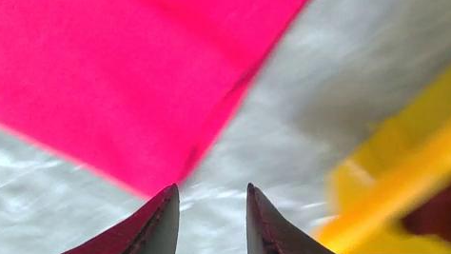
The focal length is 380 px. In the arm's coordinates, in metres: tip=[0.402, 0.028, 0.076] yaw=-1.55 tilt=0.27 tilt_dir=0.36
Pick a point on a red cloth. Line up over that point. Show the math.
Red cloth: pixel (112, 41)
Where the gripper would land: (226, 113)
Offset right in the image ≈ -0.056 m
Offset up in the image ≈ 0.038 m
Image right, in the arm's axes = (cos(yaw), sin(yaw)) = (cos(-1.55), sin(-1.55)) = (0.021, -1.000)
Image up, in the arm's axes = (-sin(yaw), cos(yaw)) = (1.000, 0.021)
Move = offset right × image right + offset up × image up = -0.056 × (0.021, -1.000) + 0.038 × (1.000, 0.021) = (0.037, 0.057) m
New position = tip + move = (0.402, 0.028) + (0.037, 0.057) = (0.439, 0.085) m
Length of the move = √(0.037² + 0.057²) = 0.068 m
Lined up before moving (within 0.02 m)? 0.068 ≥ 0.02, so no
